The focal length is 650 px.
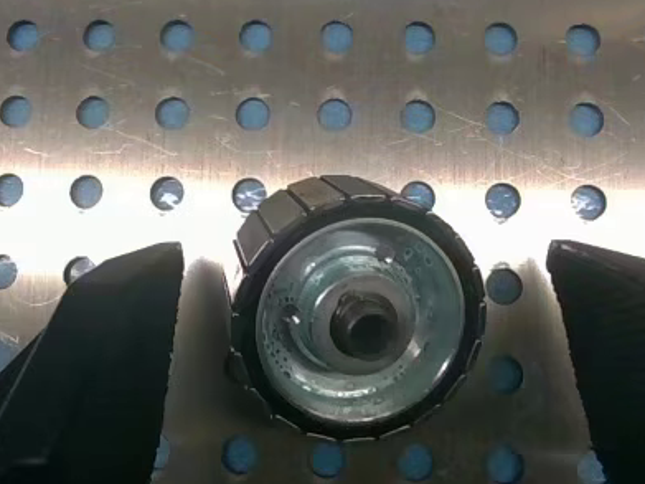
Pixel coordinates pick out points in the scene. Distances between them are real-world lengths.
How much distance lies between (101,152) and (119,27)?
0.026 metres

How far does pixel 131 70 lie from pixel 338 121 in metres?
0.043

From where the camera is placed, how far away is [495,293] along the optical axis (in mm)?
124

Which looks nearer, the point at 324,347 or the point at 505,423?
the point at 324,347

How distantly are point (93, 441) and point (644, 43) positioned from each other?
124mm

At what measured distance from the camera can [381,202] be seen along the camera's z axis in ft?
0.309

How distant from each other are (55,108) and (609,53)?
4.36 inches

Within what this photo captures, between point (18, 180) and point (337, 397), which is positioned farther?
point (18, 180)

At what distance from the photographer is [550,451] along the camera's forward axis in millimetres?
121

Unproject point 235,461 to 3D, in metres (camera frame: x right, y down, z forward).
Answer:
(-0.016, 0.039, 0.119)

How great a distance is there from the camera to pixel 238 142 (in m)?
0.125

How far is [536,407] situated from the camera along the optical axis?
12.1 centimetres

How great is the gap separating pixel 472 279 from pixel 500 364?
0.030 meters

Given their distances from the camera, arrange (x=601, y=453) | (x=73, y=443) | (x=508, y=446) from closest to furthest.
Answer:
1. (x=73, y=443)
2. (x=601, y=453)
3. (x=508, y=446)

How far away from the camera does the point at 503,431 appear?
0.121 metres

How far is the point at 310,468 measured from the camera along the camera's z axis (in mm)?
120

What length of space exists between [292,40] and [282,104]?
0.014 metres

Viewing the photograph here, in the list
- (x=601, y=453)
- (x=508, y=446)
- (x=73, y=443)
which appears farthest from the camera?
(x=508, y=446)

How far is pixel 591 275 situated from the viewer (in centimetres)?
9.1

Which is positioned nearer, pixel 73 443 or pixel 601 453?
pixel 73 443

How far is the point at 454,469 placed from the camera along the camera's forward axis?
4.73 inches

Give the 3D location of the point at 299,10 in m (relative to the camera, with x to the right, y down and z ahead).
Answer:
(-0.005, -0.047, 0.129)

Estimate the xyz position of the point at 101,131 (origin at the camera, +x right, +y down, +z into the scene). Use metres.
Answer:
(-0.043, -0.022, 0.125)
